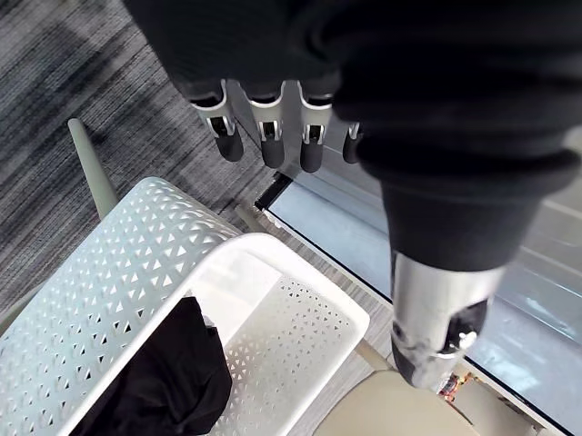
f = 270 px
**Question:** Pixel (256, 73) — depth?
**Answer:** About 2.4 in.

**Question:** Estimate the distance between the camera and pixel (545, 282).
**Answer:** About 11.3 in.

**Question:** What depth would a depth sensor at the camera report for pixel (197, 173)?
**Answer:** About 25.4 in.

**Question:** Please tell me the depth of pixel (189, 181) as seen from the camera.
**Answer:** About 25.3 in.

**Question:** Do you think pixel (488, 359) or pixel (40, 278) is closer to the camera?
**Answer:** Pixel (488, 359).

